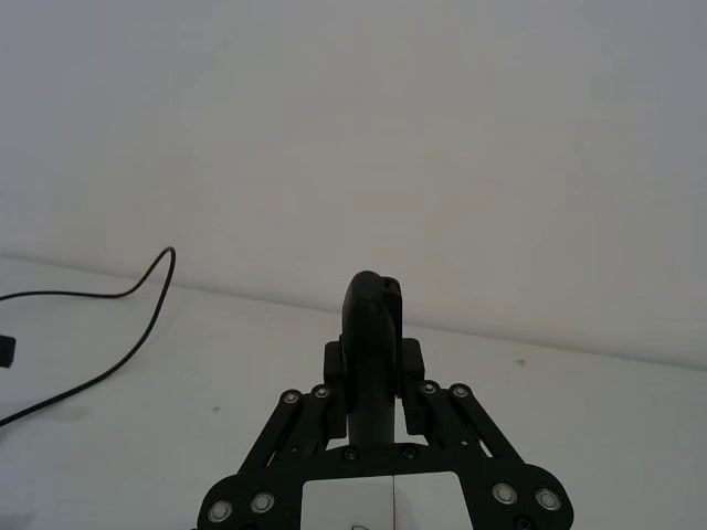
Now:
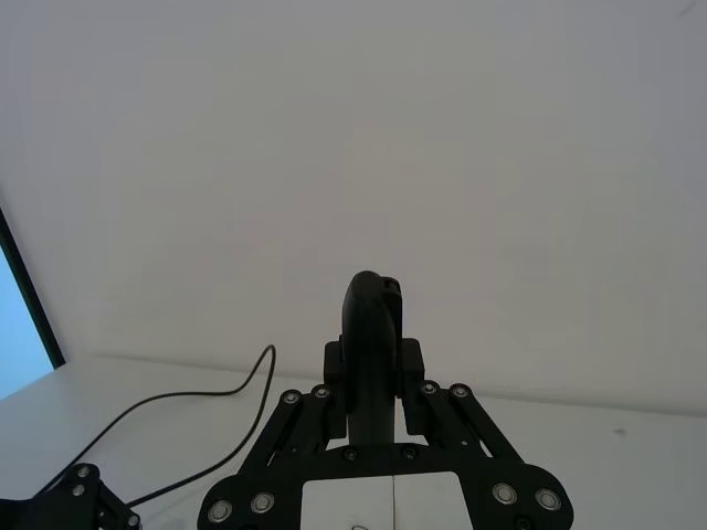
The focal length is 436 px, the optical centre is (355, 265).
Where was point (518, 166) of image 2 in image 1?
[468, 73]
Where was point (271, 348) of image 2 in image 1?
[170, 250]
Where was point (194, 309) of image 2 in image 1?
[82, 200]
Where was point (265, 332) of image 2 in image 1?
[166, 235]
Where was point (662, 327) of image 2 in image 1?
[576, 264]
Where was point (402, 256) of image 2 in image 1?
[330, 162]
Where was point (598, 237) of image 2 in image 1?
[534, 165]
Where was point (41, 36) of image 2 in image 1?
out of view
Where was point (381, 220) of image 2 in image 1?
[312, 116]
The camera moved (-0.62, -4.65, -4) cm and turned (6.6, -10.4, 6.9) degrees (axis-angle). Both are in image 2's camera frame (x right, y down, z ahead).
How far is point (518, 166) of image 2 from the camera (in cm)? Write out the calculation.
Same point in image 1: (468, 73)
Lens distortion: small
With the camera's turn undone = (468, 73) rotated by (-6.6, 10.4, -6.9) degrees = (528, 104)
Parallax in y = 104 - 166 = -62 px
Pixels from centre = 104 - 265 = -161 px
Depth = (focal length * move down - pixels from centre * move ahead) / parallax = (436 * (-4.65) - (-161) * (-4)) / (-62) = (-2027.4 - 644) / (-62) = -2671.4 / (-62) = 43.1 cm
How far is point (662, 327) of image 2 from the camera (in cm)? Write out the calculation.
Same point in image 1: (576, 264)
Lens distortion: small
With the camera's turn undone = (576, 264) rotated by (-6.6, 10.4, -6.9) degrees = (689, 282)
Parallax in y = 282 - 327 = -45 px
Pixels from centre = 282 - 265 = 17 px
Depth = (focal length * move down - pixels from centre * move ahead) / parallax = (436 * (-4.65) - 17 * (-4)) / (-45) = (-2027.4 - (-68)) / (-45) = -1959.4 / (-45) = 43.5 cm
